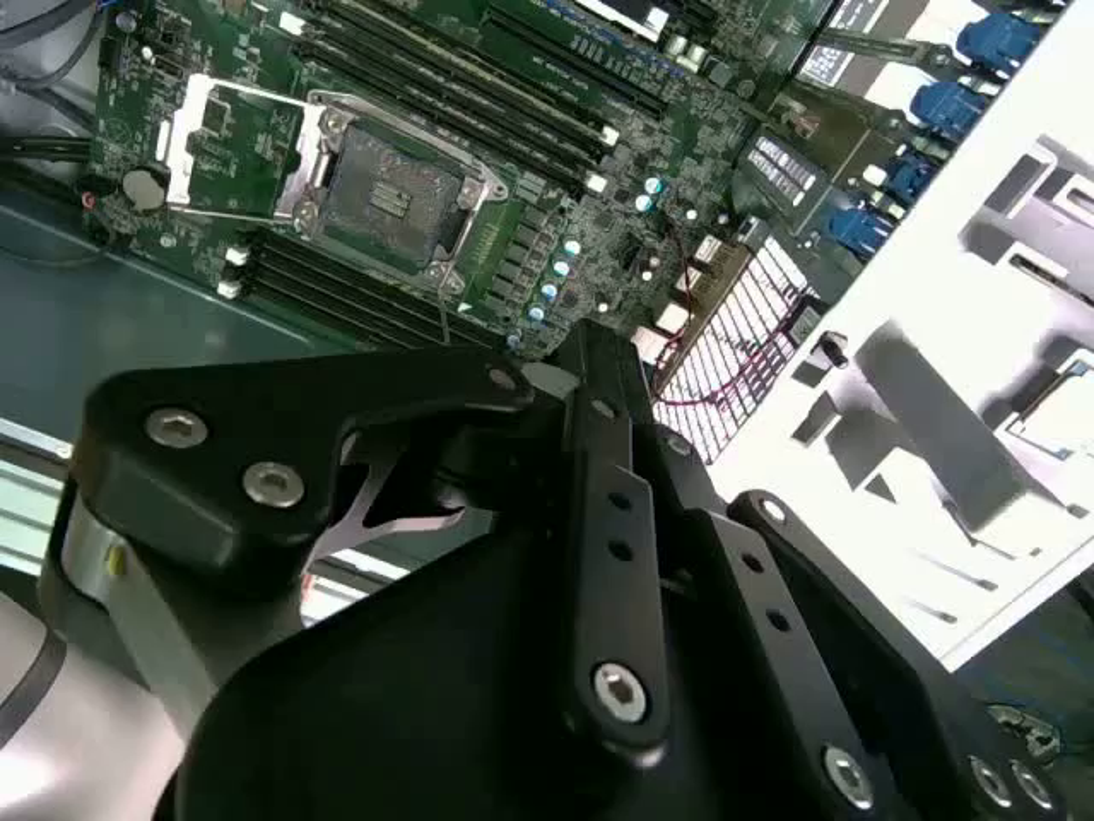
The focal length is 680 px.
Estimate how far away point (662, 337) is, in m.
0.341
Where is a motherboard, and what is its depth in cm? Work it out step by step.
Location: (385, 171)
Endpoints: (93, 179), (730, 179)
Span in the image = 730 - 93 = 637 px
Physical span ~ 31.9 cm
Distance = focal length * physical span / span in the image = 680 * 31.9 / 637 = 34.1 cm
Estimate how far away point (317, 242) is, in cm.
34.9
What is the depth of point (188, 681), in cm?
6.7
